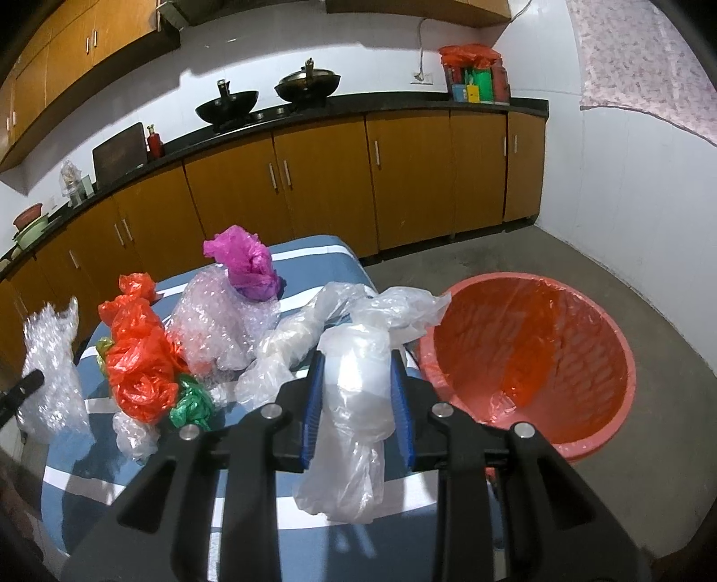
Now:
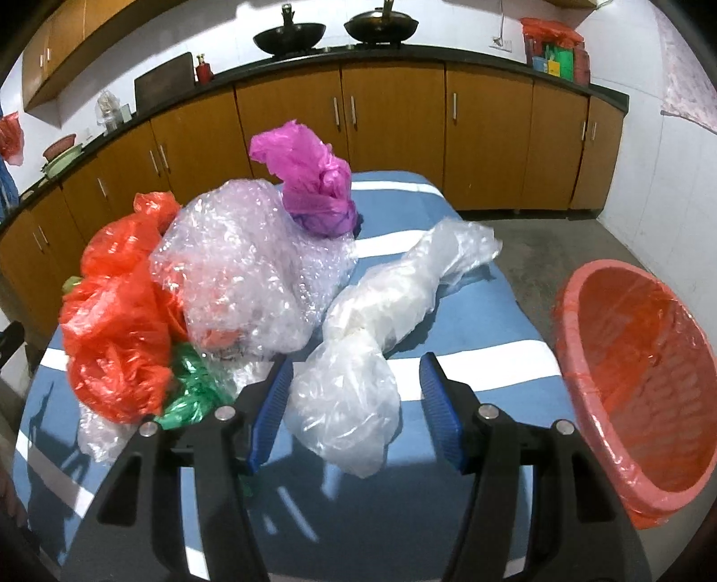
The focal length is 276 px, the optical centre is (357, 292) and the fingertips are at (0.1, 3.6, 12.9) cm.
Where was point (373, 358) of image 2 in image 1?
[279, 366]
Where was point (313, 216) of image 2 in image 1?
[249, 288]
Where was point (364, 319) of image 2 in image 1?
[276, 347]
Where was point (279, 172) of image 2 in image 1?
[223, 263]
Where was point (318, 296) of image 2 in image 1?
[255, 341]
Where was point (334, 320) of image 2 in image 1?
[260, 349]
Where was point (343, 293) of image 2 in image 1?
[265, 334]
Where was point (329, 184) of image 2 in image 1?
[256, 265]
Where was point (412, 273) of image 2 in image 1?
[302, 320]
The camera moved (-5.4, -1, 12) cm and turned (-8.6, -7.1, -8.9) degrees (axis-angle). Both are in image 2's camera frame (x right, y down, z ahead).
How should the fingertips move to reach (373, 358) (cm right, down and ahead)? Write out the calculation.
Same point in image 1: (279, 366)
Lens distortion: too large to triangulate
Depth by eye ≈ 12.2 cm
Right of the camera = (x - centre x) * depth / focal length = (373 - 357) * 12.2 / 276 = 0.7 cm
Down from the camera = (y - centre y) * depth / focal length = (358 - 292) * 12.2 / 276 = 2.9 cm
From the fingertips = (right, down, depth) - fingertips = (0.7, 2.9, 12.2) - (0.1, 3.6, 12.9) = (0.6, -0.7, -0.7) cm
Would the fingertips close on that exact spot? yes
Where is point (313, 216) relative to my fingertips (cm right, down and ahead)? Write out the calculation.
Same point in image 1: (249, 288)
Lens distortion: too large to triangulate
Depth by eye ≈ 23.6 cm
Right of the camera ≈ -3.9 cm
Down from the camera ≈ -6.7 cm
From the fingertips = (right, down, depth) - fingertips = (-3.9, -6.7, 23.6) - (0.1, 3.6, 12.9) = (-4.0, -10.3, 10.7) cm
Would the fingertips close on that exact spot? no
